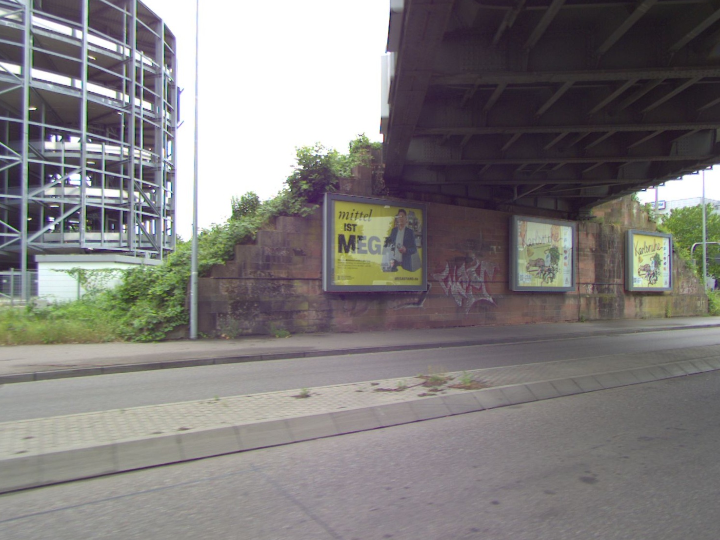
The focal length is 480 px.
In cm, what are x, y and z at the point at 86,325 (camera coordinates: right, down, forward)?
(-662, 129, 1118)

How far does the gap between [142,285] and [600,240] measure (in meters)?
19.7

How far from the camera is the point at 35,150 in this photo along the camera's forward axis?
40.5 m

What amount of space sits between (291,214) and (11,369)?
26.3 feet

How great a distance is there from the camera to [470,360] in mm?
10008

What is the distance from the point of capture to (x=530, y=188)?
62.8 feet

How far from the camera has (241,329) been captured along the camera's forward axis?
12795 mm

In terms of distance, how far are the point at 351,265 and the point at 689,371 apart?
28.4ft

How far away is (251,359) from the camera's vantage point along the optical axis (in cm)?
969

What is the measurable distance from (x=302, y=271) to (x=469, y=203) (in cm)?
910

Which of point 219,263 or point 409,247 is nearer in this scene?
point 219,263

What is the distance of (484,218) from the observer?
18452 mm

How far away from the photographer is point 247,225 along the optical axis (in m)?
13.3

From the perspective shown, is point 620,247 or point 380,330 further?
point 620,247

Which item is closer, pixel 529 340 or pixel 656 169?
pixel 529 340

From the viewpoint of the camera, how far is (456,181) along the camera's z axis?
1744 centimetres

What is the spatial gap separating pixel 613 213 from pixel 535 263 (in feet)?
22.3

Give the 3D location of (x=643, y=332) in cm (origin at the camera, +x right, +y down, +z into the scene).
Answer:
(949, 203, 1677)

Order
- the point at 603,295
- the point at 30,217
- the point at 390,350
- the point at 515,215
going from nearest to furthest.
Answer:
the point at 390,350
the point at 515,215
the point at 603,295
the point at 30,217

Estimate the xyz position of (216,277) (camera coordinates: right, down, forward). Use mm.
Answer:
(-3804, 200, 12513)

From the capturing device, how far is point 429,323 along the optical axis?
16.7 meters

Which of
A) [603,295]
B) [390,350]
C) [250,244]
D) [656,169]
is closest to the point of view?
[390,350]

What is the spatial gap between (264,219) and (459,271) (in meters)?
7.55
